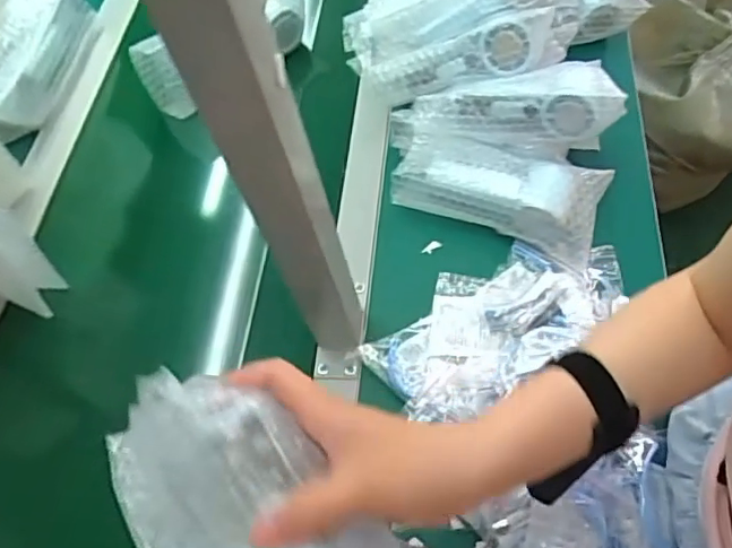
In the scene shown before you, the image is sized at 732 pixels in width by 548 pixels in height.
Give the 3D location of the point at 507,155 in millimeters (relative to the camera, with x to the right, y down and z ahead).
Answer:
(145, -120, 617)

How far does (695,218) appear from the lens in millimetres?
1255

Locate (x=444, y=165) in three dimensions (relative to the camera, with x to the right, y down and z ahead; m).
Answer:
(0.082, -0.109, 0.624)

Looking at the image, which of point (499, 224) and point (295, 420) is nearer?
point (295, 420)

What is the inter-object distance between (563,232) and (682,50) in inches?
35.09

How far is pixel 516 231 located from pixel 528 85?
0.145 meters

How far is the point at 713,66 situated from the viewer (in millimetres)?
1137

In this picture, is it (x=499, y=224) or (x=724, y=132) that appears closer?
(x=499, y=224)

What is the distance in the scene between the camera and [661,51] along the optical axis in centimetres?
128.7

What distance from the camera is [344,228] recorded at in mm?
784

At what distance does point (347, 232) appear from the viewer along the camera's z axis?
2.578 feet

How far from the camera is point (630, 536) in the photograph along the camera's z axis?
18.74 inches

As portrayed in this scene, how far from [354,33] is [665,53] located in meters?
0.874

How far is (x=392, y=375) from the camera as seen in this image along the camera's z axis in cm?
57.0

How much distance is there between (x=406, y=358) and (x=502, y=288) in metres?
0.117

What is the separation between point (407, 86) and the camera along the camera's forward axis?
65.9cm

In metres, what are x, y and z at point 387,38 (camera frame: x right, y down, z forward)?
(0.028, -0.256, 0.684)

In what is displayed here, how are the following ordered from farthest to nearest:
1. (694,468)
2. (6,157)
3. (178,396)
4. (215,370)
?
(215,370)
(6,157)
(694,468)
(178,396)

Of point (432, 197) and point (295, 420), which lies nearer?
point (295, 420)

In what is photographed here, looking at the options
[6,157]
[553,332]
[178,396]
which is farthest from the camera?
[6,157]

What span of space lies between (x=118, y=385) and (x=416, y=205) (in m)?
0.512

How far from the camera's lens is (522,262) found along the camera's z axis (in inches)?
24.37

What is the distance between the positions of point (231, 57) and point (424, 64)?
38.1 centimetres
